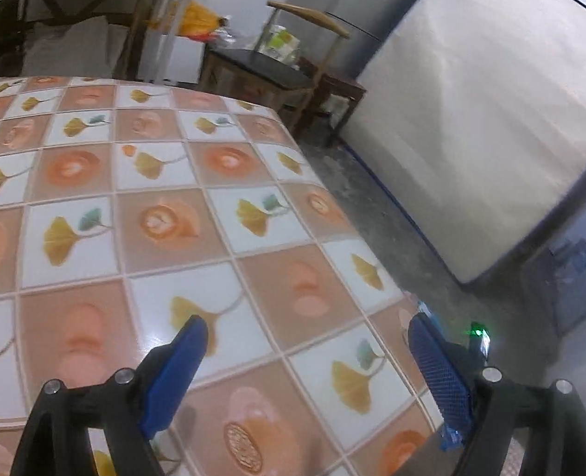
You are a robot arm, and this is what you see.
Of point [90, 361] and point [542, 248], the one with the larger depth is point [542, 248].
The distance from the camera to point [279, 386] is 19.5 centimetres.
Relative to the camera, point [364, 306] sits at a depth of 28.2 centimetres.
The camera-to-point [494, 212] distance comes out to 116.2 centimetres.
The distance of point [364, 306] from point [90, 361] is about 25.3 centimetres.
